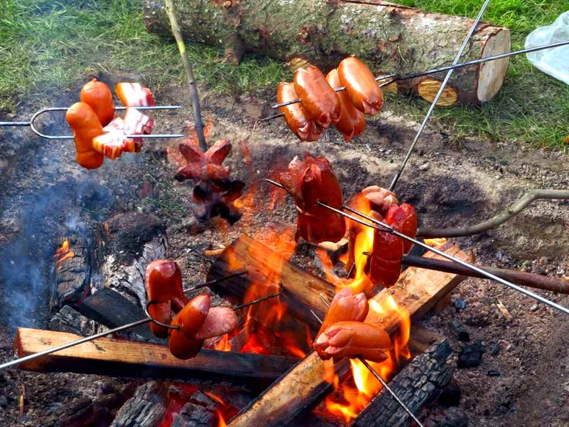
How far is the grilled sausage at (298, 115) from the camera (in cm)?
289.5
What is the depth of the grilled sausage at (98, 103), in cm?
292.6
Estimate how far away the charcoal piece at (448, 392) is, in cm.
356.1
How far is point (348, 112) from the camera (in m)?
3.059
